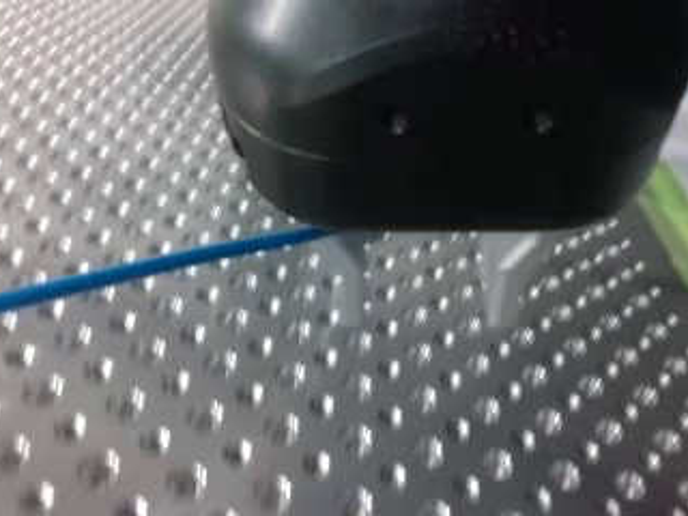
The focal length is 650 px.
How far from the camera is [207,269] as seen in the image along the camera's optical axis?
0.224 m

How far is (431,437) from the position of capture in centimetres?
18.0

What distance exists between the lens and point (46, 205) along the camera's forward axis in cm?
23.6

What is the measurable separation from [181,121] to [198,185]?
2.44 inches

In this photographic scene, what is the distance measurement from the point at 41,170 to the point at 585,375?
212 millimetres

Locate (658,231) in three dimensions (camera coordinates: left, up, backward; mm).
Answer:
(-164, 14, -335)

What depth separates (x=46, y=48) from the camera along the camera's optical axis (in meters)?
0.361

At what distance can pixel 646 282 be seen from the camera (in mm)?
284

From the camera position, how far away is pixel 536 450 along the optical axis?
18.4cm

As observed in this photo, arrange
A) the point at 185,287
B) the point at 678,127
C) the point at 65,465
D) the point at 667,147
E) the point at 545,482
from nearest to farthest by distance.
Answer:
the point at 65,465
the point at 545,482
the point at 185,287
the point at 667,147
the point at 678,127

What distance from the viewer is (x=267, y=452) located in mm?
165

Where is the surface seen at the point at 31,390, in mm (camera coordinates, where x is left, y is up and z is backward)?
(78, -33, -167)

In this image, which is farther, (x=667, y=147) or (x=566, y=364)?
(x=667, y=147)

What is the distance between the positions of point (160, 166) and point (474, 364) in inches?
6.06

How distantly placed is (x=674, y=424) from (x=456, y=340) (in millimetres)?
75

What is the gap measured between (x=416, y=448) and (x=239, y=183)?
14.9 cm

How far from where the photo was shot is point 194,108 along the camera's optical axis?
0.336 metres

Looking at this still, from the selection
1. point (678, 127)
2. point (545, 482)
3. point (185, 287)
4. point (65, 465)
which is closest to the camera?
point (65, 465)

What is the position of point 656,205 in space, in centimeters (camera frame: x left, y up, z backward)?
(-17.8, 3.0, -36.6)

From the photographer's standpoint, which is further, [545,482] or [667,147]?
[667,147]

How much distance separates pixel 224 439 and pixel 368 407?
42 millimetres

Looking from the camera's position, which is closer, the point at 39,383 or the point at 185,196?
the point at 39,383

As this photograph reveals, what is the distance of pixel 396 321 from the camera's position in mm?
221
